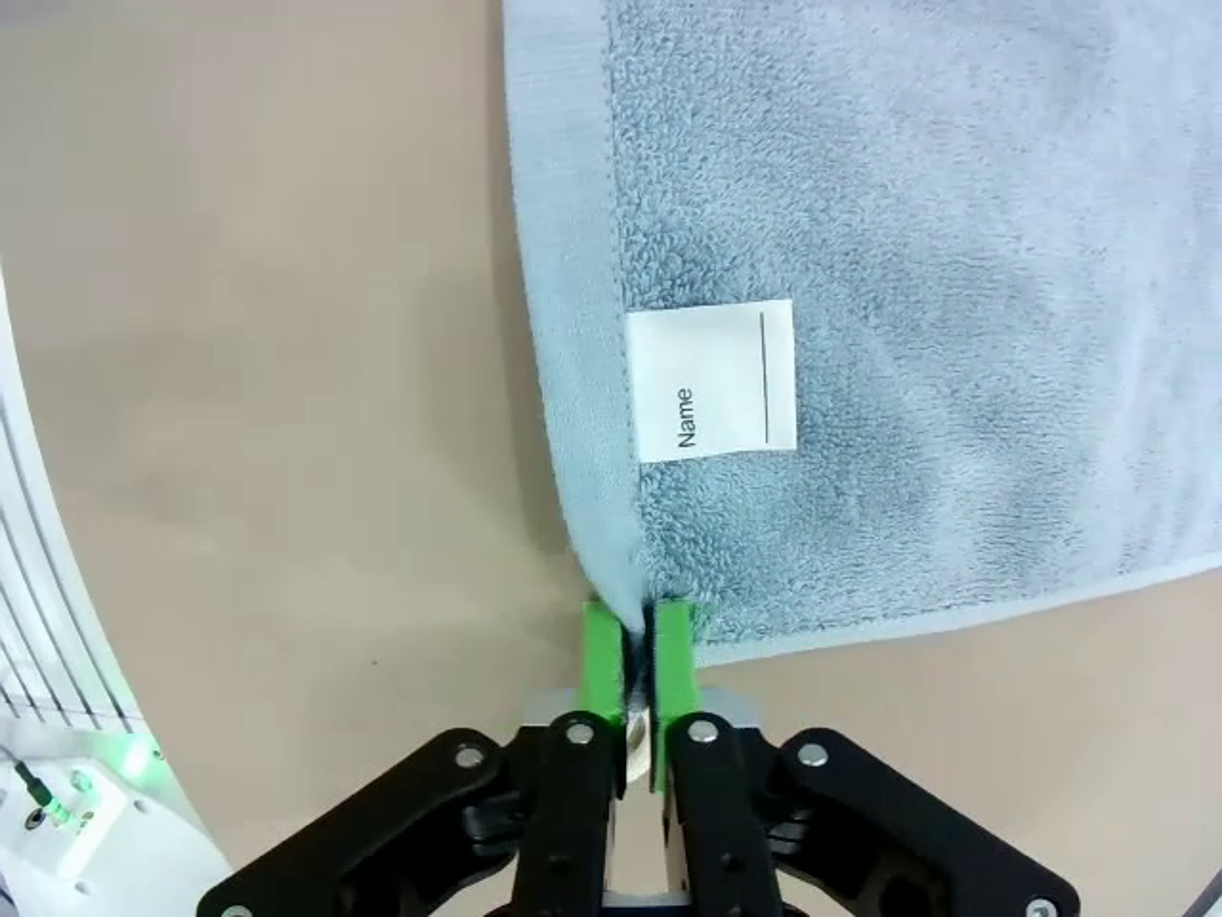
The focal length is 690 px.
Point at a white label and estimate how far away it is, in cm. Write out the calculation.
Position in the image: (711, 367)
Edges: (632, 388), (792, 374)
Apparent span = sqrt((792 - 632)^2 + (388 - 374)^2) = 161 px
Actual span: about 3.3 cm
Depth = focal length * actual span / apparent span = 690 * 3.3 / 161 = 14.1 cm
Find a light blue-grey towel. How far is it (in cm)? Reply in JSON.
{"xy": [974, 186], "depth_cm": 12.4}
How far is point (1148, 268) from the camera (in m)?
0.131
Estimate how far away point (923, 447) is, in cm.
14.6
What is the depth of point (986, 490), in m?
0.151
